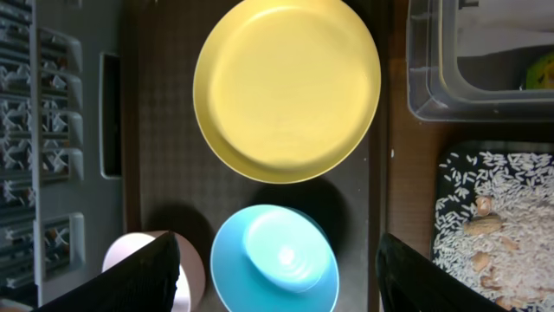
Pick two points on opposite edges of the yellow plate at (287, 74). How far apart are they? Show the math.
Physical size ≈ 18.2 cm
Edge pixels: (194, 91), (378, 91)
Size in pixels = 378 − 194 = 184 px
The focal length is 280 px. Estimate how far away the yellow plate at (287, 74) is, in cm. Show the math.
Depth = focal length × physical size / size in pixels = 280 × 18.2 / 184 = 27.7 cm
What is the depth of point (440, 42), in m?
0.157
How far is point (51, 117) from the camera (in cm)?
27.7
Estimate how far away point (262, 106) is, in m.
0.287
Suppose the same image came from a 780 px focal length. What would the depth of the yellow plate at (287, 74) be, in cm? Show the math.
Depth = focal length × physical size / size in pixels = 780 × 18.2 / 184 = 77.2 cm
